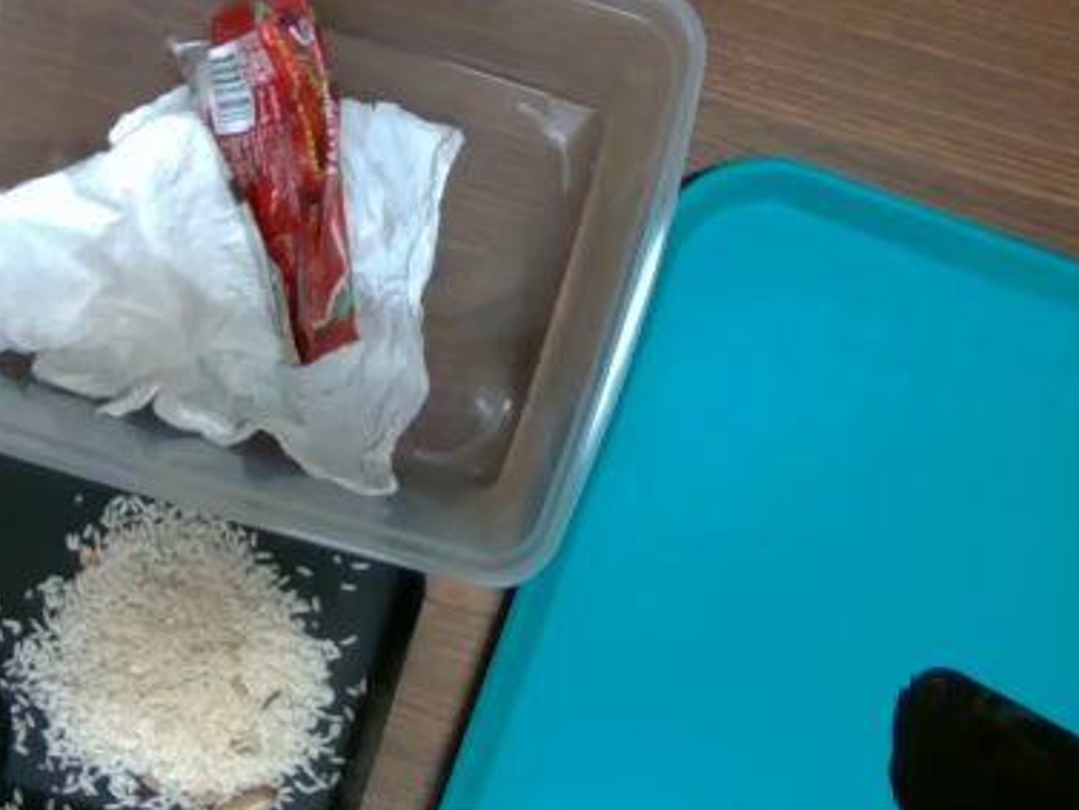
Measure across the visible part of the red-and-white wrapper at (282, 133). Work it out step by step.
True size: about 13.0 cm
Edge pixels: (235, 6), (357, 336)
Size in pixels = sqrt((357 - 235)^2 + (336 - 6)^2) = 352 px
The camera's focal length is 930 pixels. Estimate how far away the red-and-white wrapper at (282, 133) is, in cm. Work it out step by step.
Distance = focal length * true size / size in pixels = 930 * 13.0 / 352 = 34.3 cm
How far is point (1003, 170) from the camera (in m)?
0.372
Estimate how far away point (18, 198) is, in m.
0.343
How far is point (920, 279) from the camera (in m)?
0.370
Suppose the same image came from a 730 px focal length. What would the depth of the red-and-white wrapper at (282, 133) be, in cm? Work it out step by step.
Distance = focal length * true size / size in pixels = 730 * 13.0 / 352 = 27.0 cm
